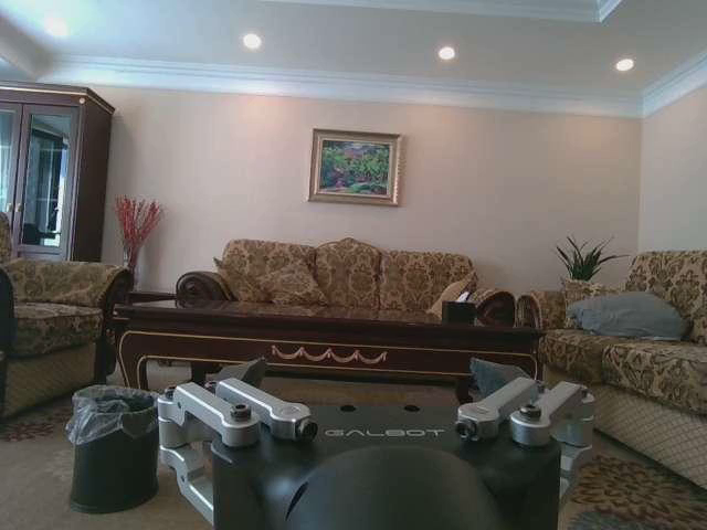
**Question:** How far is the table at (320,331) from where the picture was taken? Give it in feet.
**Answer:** Roughly 5.6 feet from the viewpoint.

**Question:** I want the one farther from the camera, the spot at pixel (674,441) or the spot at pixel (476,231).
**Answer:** Probably the spot at pixel (476,231).

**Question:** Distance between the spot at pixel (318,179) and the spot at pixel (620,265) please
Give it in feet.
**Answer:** About 9.2 feet.

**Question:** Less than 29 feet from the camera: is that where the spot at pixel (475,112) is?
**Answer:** yes

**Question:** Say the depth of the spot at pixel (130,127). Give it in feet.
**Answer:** Approximately 12.6 feet.

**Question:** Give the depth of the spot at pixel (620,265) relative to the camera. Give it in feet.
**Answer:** Roughly 12.6 feet.

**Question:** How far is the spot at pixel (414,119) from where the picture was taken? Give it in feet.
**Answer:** 12.8 feet, roughly.

